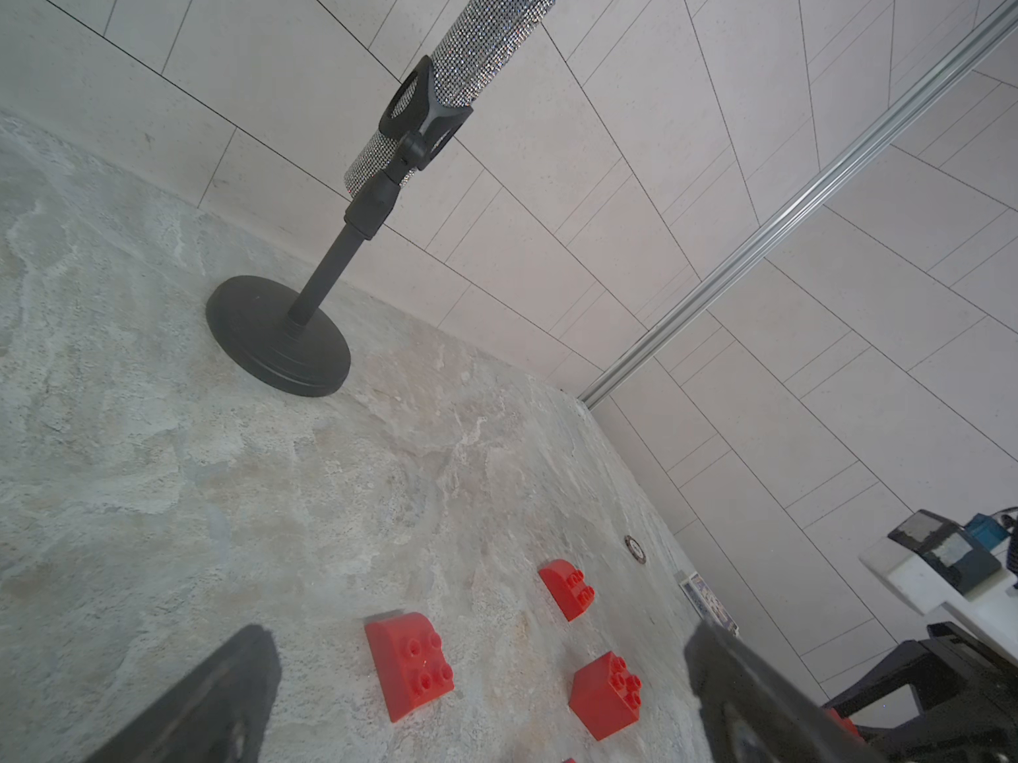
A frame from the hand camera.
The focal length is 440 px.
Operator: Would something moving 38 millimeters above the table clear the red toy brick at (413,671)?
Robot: Yes
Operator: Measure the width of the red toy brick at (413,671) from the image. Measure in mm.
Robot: 33 millimeters
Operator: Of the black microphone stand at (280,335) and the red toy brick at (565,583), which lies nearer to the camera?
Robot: The black microphone stand
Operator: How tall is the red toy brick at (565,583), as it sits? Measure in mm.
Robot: 22 millimeters
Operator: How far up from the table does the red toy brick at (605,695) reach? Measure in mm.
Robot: 37 millimeters
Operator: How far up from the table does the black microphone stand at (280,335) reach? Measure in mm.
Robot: 195 millimeters
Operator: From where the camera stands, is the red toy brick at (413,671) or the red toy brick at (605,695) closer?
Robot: The red toy brick at (413,671)
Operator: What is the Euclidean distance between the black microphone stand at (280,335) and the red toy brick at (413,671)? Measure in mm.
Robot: 226 millimeters
